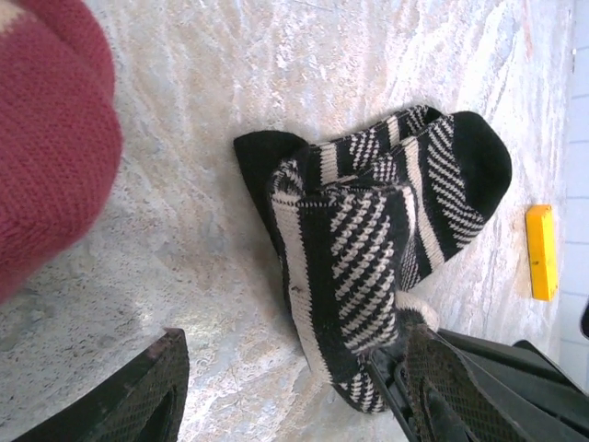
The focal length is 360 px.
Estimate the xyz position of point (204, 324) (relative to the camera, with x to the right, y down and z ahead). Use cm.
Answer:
(-3.0, 3.5, 12.2)

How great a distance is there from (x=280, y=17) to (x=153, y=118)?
69 mm

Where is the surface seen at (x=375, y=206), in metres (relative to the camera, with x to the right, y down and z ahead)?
(0.024, -0.005, 0.104)

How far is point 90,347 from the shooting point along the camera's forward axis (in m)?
0.099

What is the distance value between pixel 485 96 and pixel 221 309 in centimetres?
25.9

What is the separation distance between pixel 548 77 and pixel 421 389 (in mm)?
436

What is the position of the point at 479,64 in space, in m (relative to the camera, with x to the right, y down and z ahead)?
(0.139, -0.117, 0.265)

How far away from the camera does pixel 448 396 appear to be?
71 millimetres

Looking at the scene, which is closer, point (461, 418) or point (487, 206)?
point (461, 418)

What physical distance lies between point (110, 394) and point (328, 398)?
12.3 centimetres

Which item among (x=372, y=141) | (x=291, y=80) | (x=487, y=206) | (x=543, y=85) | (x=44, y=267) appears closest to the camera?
(x=44, y=267)

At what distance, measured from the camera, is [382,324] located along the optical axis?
0.378 ft

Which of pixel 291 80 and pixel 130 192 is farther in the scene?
pixel 291 80

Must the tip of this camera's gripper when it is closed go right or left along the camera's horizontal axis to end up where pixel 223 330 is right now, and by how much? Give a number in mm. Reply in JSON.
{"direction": "left", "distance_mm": 26}

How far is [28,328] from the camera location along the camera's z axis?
90mm

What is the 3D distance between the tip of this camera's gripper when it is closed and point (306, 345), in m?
0.036

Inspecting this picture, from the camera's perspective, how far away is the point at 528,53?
0.340 m

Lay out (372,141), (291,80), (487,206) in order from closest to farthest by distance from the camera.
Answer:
(291,80) → (372,141) → (487,206)

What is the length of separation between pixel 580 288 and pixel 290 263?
21.12 inches

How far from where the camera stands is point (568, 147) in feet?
1.474

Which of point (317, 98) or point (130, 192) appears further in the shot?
point (317, 98)

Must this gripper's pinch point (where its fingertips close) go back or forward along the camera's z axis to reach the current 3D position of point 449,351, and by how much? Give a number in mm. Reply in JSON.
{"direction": "back", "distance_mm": 20}

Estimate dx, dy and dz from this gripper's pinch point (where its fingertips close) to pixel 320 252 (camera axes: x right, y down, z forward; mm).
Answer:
(7, -24, 18)

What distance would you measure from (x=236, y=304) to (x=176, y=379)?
47mm

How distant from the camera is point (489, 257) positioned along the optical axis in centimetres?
28.4

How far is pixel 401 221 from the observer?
109mm

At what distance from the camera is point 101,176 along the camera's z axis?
78mm
